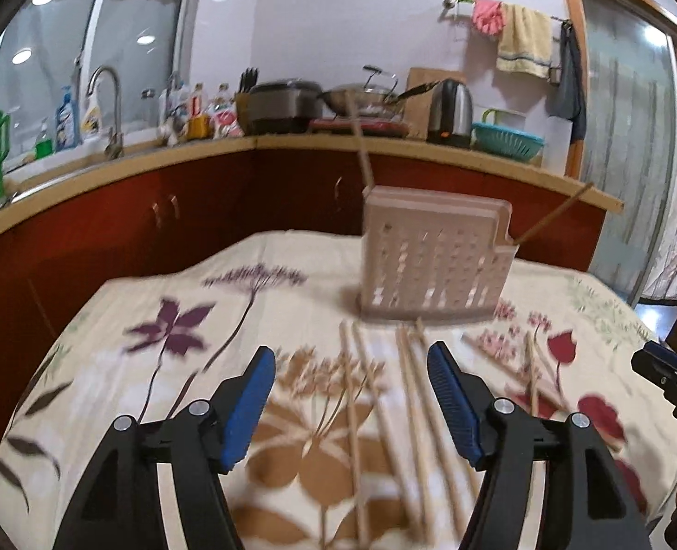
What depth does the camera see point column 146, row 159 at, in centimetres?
52.4 centimetres
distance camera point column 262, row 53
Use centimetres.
123.1 centimetres
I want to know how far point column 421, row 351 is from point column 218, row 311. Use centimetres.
24.7 centimetres
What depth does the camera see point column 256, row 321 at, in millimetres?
325 millimetres
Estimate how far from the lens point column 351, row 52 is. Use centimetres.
106.1 centimetres
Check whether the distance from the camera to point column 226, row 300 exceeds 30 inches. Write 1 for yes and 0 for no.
0
